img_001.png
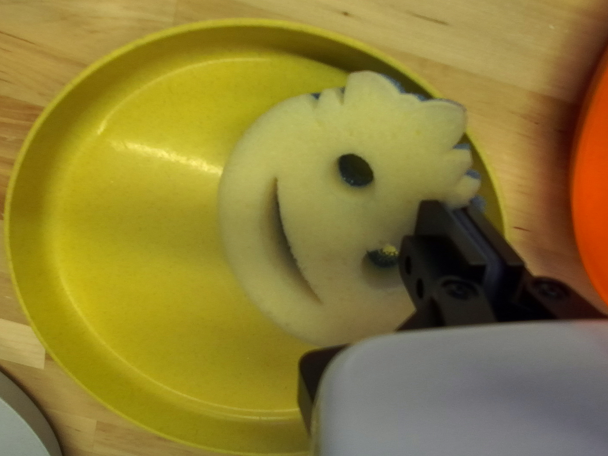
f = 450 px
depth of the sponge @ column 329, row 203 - 168 mm
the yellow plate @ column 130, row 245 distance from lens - 239 mm
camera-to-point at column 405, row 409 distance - 69 mm
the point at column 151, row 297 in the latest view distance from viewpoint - 253 mm
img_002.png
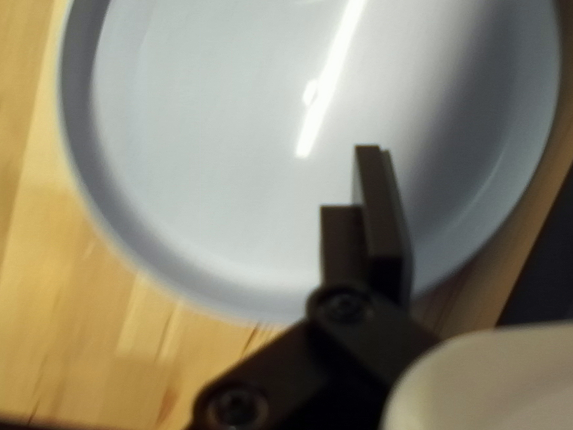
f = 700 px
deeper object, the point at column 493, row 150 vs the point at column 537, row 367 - The point at column 493, row 150
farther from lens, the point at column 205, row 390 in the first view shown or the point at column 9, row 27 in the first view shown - The point at column 205, row 390 in the first view shown
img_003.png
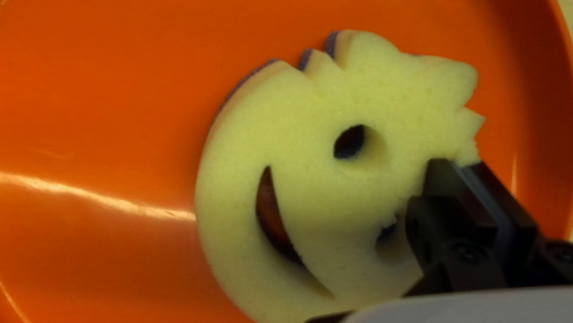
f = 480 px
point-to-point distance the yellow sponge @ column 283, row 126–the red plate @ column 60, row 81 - 80 mm
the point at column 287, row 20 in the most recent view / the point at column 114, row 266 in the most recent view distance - 115 mm
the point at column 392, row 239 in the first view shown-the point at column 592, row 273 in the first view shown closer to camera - The point at column 392, row 239 in the first view shown
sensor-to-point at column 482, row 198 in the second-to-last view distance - 381 mm
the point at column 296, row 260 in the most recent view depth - 174 mm
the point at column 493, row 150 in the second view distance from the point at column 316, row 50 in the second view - 111 mm
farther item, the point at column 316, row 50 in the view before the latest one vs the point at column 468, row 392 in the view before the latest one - The point at column 316, row 50 in the view before the latest one
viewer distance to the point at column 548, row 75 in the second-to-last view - 346 mm
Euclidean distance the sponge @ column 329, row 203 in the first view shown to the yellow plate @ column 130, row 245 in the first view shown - 126 mm
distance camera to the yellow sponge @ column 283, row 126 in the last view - 154 mm
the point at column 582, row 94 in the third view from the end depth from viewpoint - 213 mm
